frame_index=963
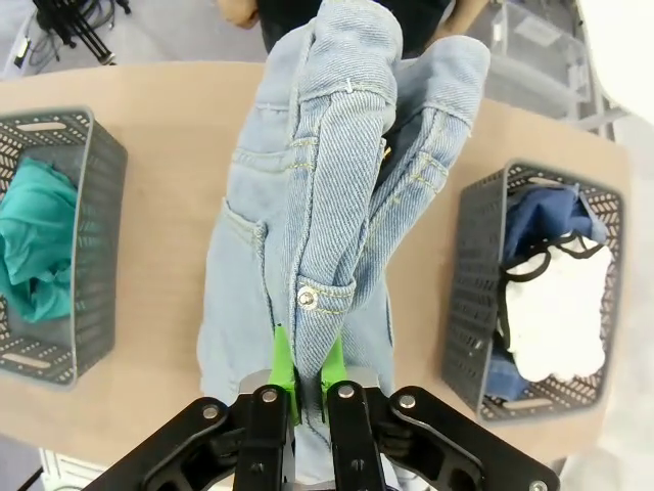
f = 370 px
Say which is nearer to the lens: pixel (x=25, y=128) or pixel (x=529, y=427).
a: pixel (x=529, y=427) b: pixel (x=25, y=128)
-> b: pixel (x=25, y=128)
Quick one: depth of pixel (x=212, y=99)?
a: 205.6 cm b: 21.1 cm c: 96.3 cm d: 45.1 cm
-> d: 45.1 cm
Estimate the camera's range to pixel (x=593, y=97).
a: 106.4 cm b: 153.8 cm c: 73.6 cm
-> b: 153.8 cm
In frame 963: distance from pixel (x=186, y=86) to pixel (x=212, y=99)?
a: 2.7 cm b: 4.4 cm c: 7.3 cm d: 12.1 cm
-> b: 4.4 cm
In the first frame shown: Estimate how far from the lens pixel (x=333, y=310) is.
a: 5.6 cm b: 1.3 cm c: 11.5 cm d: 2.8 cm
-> c: 11.5 cm
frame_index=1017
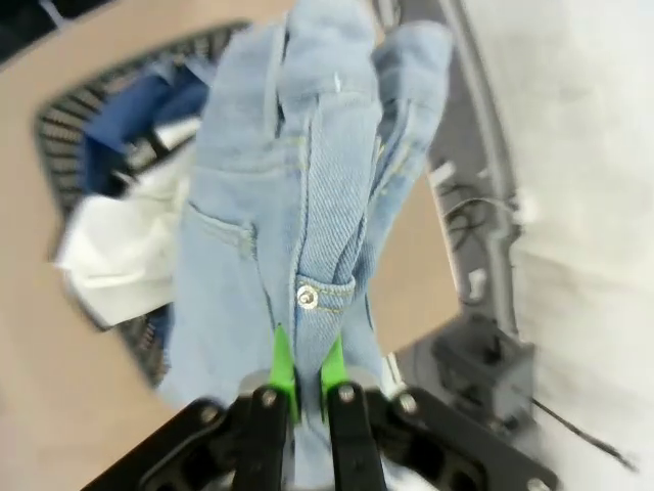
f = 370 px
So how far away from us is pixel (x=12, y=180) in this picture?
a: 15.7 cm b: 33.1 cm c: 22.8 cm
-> b: 33.1 cm
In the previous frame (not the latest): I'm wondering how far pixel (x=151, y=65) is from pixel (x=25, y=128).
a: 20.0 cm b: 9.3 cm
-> a: 20.0 cm
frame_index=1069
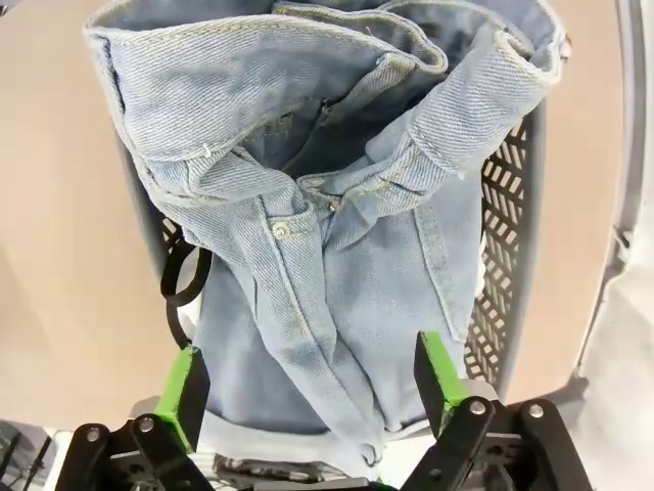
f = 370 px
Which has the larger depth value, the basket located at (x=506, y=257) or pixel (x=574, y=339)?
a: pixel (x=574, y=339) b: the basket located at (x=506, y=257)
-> a: pixel (x=574, y=339)
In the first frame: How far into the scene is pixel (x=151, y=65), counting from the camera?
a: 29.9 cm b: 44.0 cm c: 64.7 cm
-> b: 44.0 cm
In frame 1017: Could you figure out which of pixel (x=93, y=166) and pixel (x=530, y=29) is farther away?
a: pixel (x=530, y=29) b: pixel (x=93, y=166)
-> a: pixel (x=530, y=29)
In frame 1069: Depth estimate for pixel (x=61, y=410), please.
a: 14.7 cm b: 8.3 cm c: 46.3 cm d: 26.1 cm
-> c: 46.3 cm
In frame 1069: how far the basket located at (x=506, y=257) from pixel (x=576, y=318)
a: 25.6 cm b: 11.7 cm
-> a: 25.6 cm
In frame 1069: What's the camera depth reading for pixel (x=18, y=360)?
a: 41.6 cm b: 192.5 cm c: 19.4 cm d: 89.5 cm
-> a: 41.6 cm
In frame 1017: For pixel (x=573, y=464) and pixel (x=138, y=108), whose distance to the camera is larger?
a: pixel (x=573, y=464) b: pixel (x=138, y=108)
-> a: pixel (x=573, y=464)
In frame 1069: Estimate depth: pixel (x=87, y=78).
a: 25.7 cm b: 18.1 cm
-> a: 25.7 cm
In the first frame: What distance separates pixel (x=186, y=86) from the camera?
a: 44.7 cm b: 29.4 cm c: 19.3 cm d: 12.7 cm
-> a: 44.7 cm
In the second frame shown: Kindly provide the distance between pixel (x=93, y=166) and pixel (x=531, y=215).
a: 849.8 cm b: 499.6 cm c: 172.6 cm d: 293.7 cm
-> c: 172.6 cm
